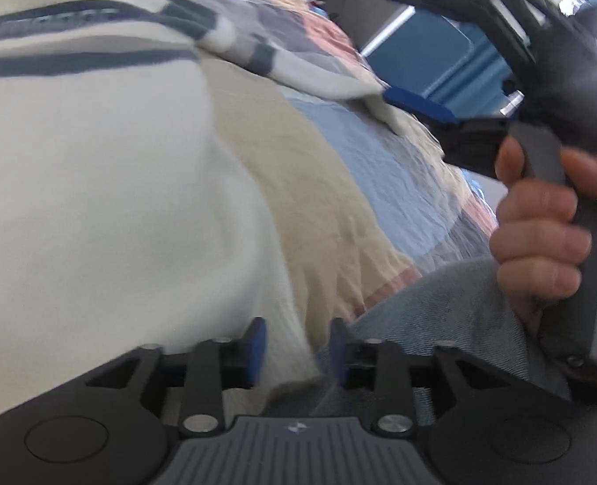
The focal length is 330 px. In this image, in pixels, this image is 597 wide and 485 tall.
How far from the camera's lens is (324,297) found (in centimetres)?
24.1

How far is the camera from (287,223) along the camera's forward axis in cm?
26.3

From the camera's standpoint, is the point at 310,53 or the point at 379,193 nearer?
the point at 379,193

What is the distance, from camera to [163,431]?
0.054 meters

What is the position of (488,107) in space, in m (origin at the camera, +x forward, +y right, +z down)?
(1.730, 1.203, -0.870)

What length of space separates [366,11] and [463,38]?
498mm

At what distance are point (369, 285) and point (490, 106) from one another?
6.736ft

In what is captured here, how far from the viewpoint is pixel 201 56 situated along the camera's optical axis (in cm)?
33.7

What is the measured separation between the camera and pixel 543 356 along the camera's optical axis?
121 millimetres

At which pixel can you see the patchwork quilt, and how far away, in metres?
(313, 184), 0.316 metres

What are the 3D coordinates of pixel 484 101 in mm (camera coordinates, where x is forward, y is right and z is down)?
(1732, 1175, -907)

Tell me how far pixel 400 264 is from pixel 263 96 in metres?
0.253

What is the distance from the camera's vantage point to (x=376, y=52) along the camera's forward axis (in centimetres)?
138.6

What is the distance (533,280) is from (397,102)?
6.57 inches

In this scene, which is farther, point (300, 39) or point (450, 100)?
point (450, 100)

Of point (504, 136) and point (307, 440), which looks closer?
point (307, 440)

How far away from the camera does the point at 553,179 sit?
119 mm

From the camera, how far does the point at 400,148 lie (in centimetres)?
55.4
